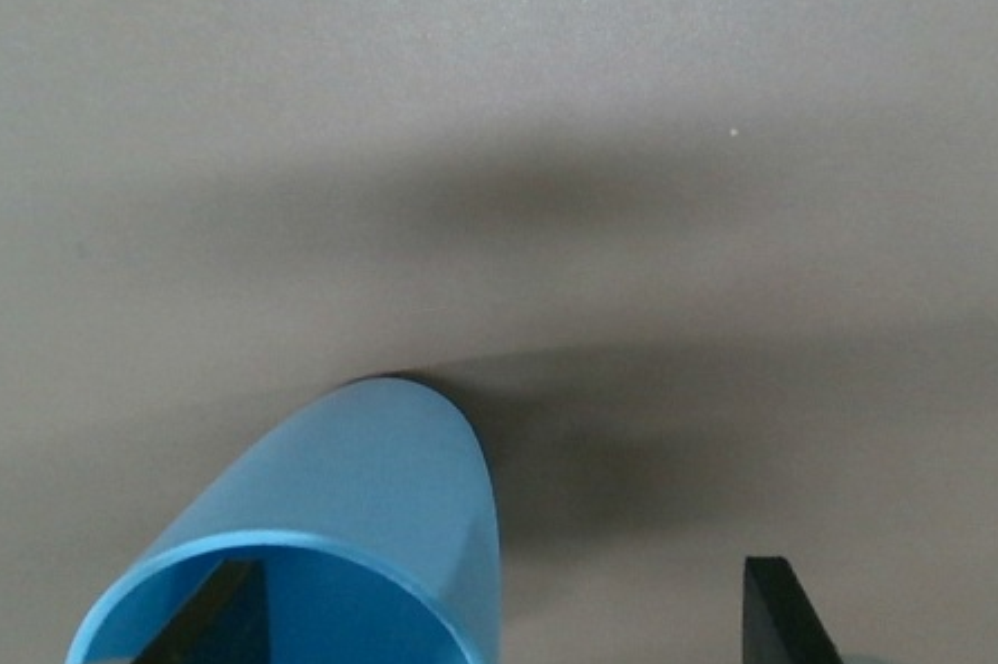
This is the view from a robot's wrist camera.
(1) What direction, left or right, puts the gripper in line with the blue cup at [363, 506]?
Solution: left
